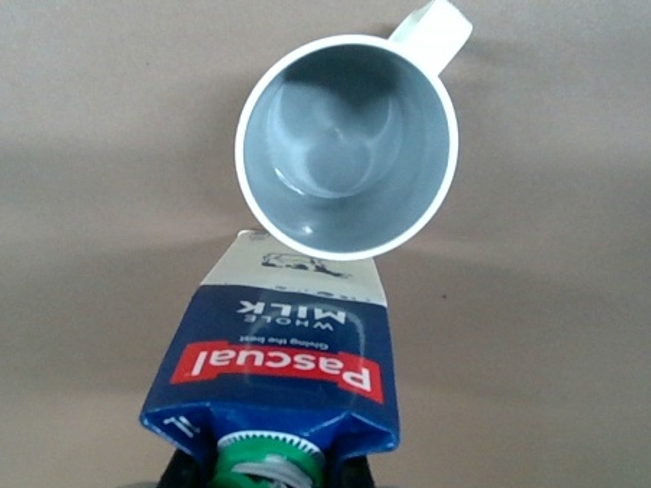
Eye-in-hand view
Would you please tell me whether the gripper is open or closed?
The gripper looks partly open, with its dark fingers apart.
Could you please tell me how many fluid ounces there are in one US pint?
There are 16 US fluid ounces in one US pint.
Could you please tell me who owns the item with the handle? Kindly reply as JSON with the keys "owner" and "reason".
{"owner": null, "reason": "The photo does not show who owns it, so I can't tell."}
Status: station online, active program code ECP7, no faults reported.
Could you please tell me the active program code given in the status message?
ECP7
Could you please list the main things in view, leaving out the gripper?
A mug and a milk carton
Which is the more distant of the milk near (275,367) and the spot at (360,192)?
The spot at (360,192) is more distant.
